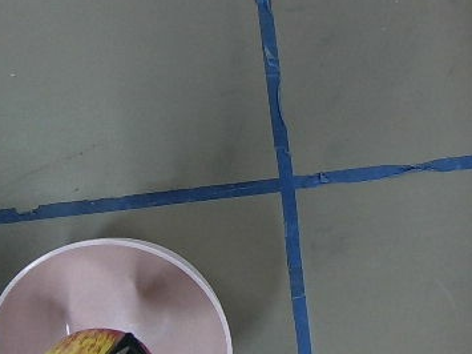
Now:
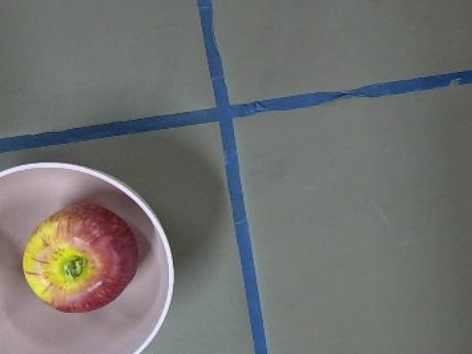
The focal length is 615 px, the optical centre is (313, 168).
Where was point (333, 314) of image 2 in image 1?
out of view
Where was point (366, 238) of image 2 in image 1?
[430, 320]
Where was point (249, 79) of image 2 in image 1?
[314, 149]
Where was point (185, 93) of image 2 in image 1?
[248, 163]
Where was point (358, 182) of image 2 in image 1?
[424, 261]
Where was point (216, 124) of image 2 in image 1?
[278, 195]
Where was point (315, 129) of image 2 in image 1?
[381, 204]
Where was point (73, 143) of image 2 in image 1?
[131, 209]
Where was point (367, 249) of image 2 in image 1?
[431, 331]
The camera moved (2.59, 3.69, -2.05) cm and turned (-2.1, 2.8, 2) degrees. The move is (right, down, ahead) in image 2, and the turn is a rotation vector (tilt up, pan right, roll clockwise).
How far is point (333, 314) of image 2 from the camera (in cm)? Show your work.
In image 1: out of view, so can't triangulate
Estimated depth ~ 49.1 cm
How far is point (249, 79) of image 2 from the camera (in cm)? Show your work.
In image 1: (314, 149)
Lens distortion: small
Corrected for the turn = (314, 149) rotated by (2.1, -2.8, -2) degrees = (283, 127)
Disparity in y = 127 - 79 = 48 px
Pixels from centre = 127 - 168 = -41 px
Depth = (focal length * move down - pixels from centre * move ahead) / disparity = (615 * 3.69 - (-41) * (-2.05)) / 48 = (2269.35 - 84.05) / 48 = 2185.3 / 48 = 45.5 cm
